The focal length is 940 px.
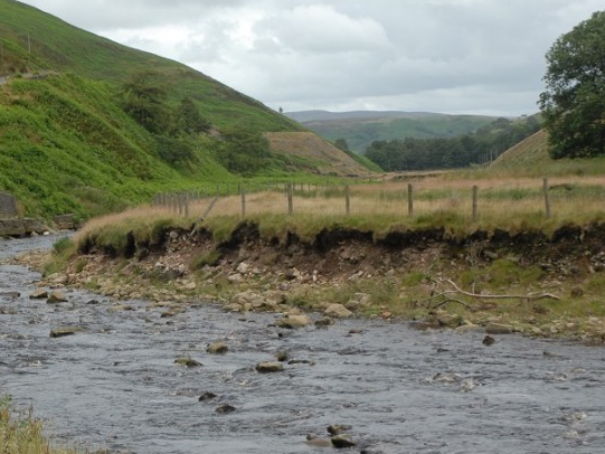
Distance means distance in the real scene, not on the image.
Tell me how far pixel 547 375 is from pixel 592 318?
555cm

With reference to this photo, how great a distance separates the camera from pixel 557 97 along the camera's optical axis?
5643 cm

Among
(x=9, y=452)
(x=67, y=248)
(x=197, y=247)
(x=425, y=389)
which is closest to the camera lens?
(x=9, y=452)

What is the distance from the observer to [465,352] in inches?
768

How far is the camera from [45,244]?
5291 centimetres

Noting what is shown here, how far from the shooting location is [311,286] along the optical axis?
93.2 ft

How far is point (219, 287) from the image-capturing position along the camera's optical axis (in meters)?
30.2

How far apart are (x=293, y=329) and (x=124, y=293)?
32.9 feet

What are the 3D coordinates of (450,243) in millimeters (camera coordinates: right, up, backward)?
(4301, -483, -27874)

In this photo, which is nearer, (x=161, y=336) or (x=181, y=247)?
(x=161, y=336)

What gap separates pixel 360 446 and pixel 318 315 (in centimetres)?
1273

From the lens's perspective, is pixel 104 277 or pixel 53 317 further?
pixel 104 277

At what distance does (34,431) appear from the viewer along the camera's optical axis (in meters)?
11.7

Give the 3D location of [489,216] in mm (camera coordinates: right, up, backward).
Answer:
(5430, 300, -27926)

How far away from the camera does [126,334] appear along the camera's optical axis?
23181mm

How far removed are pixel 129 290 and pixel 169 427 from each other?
18.7 meters

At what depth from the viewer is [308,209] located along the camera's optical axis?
3397 centimetres

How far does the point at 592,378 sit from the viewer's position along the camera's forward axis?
16.7 m

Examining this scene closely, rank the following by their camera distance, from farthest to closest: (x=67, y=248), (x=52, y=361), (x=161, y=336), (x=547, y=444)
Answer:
1. (x=67, y=248)
2. (x=161, y=336)
3. (x=52, y=361)
4. (x=547, y=444)

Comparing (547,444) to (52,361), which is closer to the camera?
(547,444)

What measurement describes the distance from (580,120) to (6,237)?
35.2 m

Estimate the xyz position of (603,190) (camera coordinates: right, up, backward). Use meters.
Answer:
(9.75, 1.17, -31.45)

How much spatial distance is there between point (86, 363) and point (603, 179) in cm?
2509
